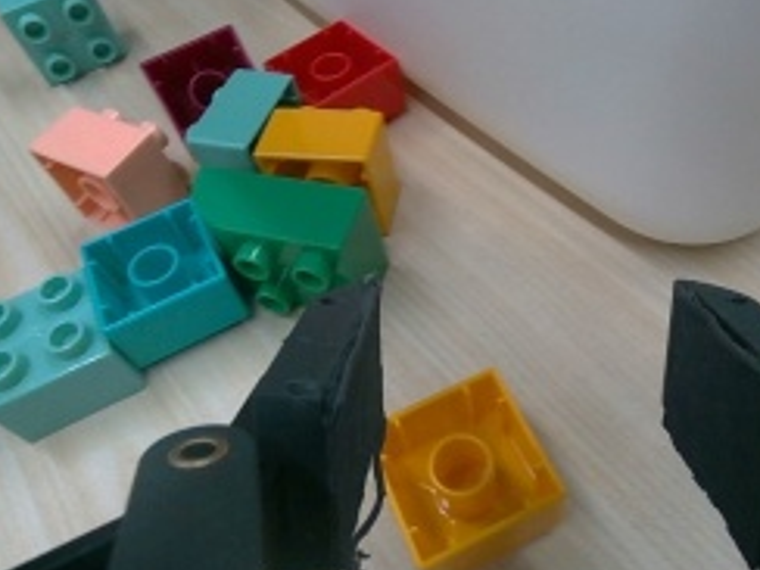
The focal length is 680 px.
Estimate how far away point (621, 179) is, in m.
0.17
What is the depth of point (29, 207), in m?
0.22
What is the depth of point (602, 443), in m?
0.16
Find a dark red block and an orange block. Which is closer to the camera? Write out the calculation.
Dark red block: pixel (188, 70), depth ≈ 21.8 cm
Orange block: pixel (475, 484), depth ≈ 14.1 cm
Depths: 14.1 < 21.8
Answer: orange block
